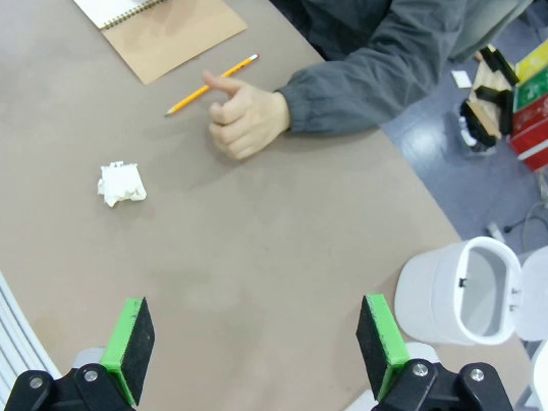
Q: Looking at this photo, what's the depth of the point at column 43, row 291, in millimeters? Roughly is fine. Answer in JSON.
A: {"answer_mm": 400}
Q: Is the distance from the camera to the point at column 480, row 160 greater than the distance to the point at column 472, row 336? Answer in JSON.
A: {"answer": true}
Q: What's the camera depth reading for the point at column 403, row 6, in millimeters? Roughly is fine. Answer in JSON.
A: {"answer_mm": 501}
Q: From the camera's point of view, how much farther is the point at column 394, row 95 than the point at column 61, row 318, in millimeters? Roughly is fine. Answer in JSON.
A: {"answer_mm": 124}
Q: Tell me the distance from the viewpoint to the point at column 194, row 356. [millimeters] Roughly is fine. Answer in JSON.
A: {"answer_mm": 427}
Q: Checking: how far is the point at column 480, row 160 from the point at column 394, row 95, in millimeters? Roughly is fine. Answer in JSON.
A: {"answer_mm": 1633}
Q: Please estimate how far the point at column 194, row 356 lies from the point at column 43, row 291. [millimeters] Roughly is fine. Answer in JSON.
A: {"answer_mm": 212}
